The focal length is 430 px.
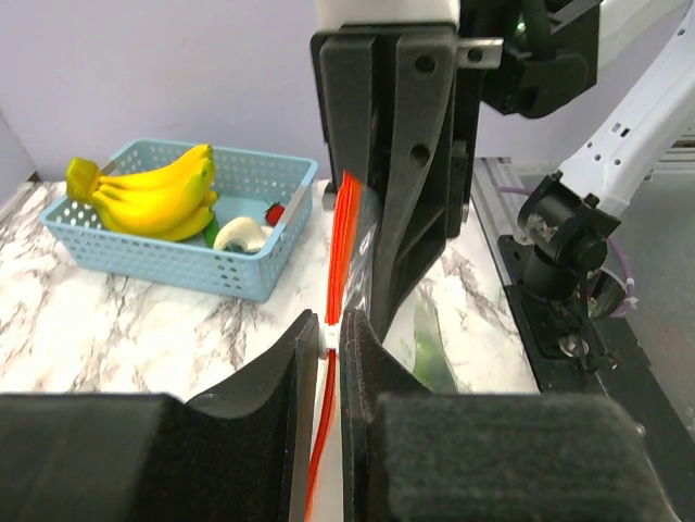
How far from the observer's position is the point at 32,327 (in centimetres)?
48.9

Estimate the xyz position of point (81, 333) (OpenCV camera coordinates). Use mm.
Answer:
(-310, 76, 484)

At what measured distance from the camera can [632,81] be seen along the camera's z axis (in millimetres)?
648

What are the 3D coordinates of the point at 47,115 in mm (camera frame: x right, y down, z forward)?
(-490, -242, 677)

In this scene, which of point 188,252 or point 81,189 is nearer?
point 188,252

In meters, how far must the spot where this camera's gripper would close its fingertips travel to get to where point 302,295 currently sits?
0.381

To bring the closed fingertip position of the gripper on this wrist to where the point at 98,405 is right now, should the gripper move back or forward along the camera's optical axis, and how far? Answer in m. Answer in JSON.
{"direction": "back", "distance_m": 0.116}

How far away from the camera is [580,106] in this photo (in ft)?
2.223

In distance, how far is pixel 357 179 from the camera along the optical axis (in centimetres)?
17.7

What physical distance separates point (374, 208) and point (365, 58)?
0.057 m

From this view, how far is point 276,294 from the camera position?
0.528m

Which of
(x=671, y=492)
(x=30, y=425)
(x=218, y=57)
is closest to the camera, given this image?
(x=30, y=425)

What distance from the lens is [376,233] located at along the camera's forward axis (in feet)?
0.569

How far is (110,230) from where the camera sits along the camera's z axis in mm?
565

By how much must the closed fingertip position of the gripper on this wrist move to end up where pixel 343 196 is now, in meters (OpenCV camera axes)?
(0.004, -0.047, 0.025)

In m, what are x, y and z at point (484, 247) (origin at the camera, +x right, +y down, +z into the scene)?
(0.185, -0.027, 0.590)

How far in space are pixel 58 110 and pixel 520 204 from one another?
745 mm

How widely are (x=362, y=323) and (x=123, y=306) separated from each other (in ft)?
1.567

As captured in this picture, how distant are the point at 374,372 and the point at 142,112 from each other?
2.388 ft

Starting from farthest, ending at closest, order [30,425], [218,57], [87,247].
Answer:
[218,57]
[87,247]
[30,425]

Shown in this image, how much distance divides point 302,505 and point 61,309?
0.537 metres

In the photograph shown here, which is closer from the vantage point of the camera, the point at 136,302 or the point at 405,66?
the point at 405,66

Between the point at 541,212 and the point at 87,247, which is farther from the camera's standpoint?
the point at 87,247

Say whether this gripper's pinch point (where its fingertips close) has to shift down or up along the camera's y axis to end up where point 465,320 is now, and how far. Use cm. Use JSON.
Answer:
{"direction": "down", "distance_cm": 4.4}

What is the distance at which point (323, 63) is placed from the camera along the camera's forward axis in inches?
6.61

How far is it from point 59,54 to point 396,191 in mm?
685

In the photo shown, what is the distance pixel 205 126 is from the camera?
2.273 feet
